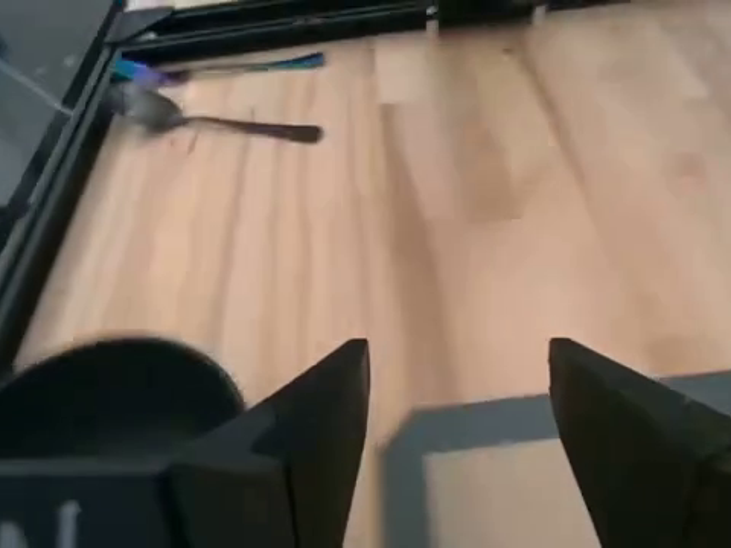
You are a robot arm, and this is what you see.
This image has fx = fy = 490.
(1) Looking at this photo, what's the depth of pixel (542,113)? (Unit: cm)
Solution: The distance between the camera and pixel (542,113) comes out to 39.2 cm.
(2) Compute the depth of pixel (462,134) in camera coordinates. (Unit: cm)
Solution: The distance between the lens and pixel (462,134) is 39.3 cm.
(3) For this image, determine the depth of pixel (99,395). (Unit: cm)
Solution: Pixel (99,395) is at a depth of 25.0 cm.
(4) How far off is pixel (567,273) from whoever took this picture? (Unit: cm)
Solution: Pixel (567,273) is at a depth of 30.3 cm.
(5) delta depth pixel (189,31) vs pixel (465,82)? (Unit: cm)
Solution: From the viewpoint, pixel (189,31) is farther than pixel (465,82) by approximately 11.5 cm.
